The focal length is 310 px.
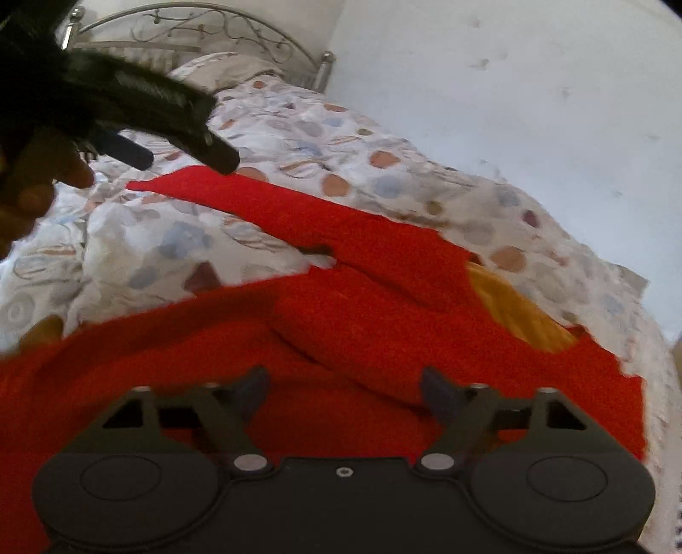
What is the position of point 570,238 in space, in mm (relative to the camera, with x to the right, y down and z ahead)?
(477, -114, 542)

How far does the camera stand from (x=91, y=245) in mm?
264

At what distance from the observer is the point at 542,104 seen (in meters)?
0.970

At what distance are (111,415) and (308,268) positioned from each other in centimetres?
25.5

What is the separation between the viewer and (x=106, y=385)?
0.150 m

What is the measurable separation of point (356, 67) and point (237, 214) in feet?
5.377

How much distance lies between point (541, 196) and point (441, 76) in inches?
28.95

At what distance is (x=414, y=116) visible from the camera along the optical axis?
54.14 inches

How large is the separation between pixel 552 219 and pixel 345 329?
1.873 feet

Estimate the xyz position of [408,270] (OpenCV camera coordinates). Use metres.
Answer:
(0.065, -0.022, 0.319)

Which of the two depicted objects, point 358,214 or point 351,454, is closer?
point 351,454

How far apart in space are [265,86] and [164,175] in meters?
0.517

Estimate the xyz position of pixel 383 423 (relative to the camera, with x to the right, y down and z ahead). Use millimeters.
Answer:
(24, 78, 179)

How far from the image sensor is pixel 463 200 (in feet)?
1.679

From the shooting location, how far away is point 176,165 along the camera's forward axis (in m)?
0.529

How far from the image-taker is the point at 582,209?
0.994 metres

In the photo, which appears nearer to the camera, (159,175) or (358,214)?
(358,214)

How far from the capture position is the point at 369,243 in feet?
1.149

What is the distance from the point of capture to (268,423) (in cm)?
16.4

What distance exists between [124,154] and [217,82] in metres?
0.750

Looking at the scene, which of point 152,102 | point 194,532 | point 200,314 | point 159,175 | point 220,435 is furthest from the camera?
point 159,175

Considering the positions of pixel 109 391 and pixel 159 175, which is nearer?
pixel 109 391

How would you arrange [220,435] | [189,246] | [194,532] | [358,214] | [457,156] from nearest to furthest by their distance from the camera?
[194,532]
[220,435]
[189,246]
[358,214]
[457,156]
